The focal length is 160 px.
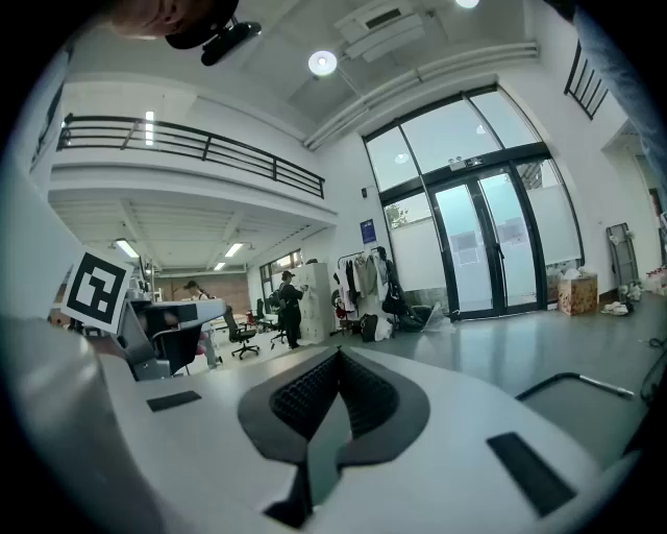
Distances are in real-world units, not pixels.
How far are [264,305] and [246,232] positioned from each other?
3.15 metres

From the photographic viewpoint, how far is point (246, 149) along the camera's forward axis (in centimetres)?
221.9

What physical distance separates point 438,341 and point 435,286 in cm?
107.1

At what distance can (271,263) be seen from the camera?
18.231 feet

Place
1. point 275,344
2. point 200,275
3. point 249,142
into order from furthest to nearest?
point 200,275, point 275,344, point 249,142

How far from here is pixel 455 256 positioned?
7.628 ft

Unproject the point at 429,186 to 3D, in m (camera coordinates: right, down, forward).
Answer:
(1.695, -1.529, 2.450)

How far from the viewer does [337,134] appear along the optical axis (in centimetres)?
309.7

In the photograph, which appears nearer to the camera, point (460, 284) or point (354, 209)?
point (460, 284)

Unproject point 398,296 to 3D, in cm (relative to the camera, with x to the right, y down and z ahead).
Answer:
(102.0, 44.2, 250.2)

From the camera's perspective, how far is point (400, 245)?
2.89 meters

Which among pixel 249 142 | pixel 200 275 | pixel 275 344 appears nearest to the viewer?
pixel 249 142

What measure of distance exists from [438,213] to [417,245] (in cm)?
69.2

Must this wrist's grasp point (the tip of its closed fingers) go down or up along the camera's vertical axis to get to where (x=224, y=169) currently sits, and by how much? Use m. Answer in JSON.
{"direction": "up", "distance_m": 1.415}

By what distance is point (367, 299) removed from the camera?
3.08 metres

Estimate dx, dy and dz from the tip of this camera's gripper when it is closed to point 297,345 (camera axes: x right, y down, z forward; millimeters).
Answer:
(-827, 1553, 3018)

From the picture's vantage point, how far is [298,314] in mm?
3135

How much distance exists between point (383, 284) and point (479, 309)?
1771 millimetres

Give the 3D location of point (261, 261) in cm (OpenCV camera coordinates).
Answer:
(-292.3, -33.7, 576.2)

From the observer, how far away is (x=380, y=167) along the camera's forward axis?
295.7 centimetres

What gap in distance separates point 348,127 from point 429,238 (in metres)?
3.16

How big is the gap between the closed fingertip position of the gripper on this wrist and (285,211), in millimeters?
2663

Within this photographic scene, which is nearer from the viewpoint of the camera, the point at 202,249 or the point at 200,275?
the point at 202,249

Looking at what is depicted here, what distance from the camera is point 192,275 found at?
467.6 cm

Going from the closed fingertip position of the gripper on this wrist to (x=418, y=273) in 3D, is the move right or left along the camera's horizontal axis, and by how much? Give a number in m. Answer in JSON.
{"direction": "right", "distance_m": 1.509}

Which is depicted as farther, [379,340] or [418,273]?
[418,273]

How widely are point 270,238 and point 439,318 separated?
439.1 centimetres
